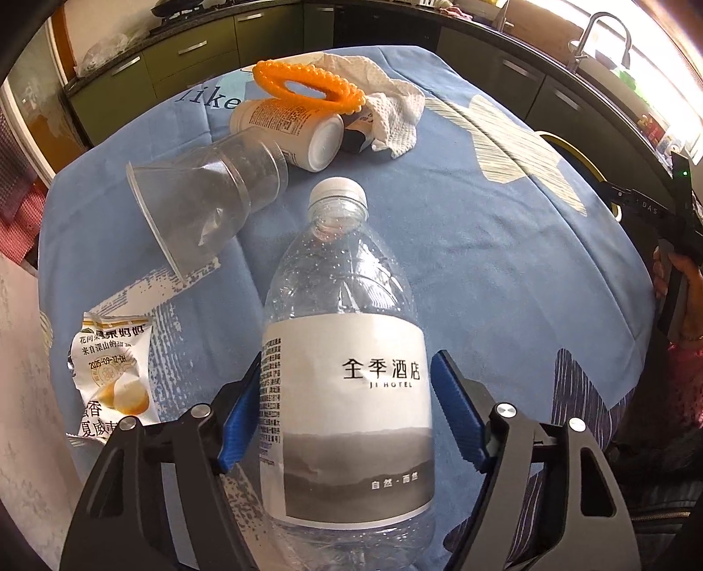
the depth at the crumpled paper towel seen at 387,110, in centimetres? -> 17.3 cm
nearer the camera? the white pill bottle seen at 289,131 or pixel 174,213 -> Pixel 174,213
Identify whichever of the blue tablecloth seen at 483,263 and pixel 410,325 lies farther from the camera. -> The blue tablecloth seen at 483,263
How far from the camera would you say pixel 372,481 is, in centimetres? -> 6.2 cm
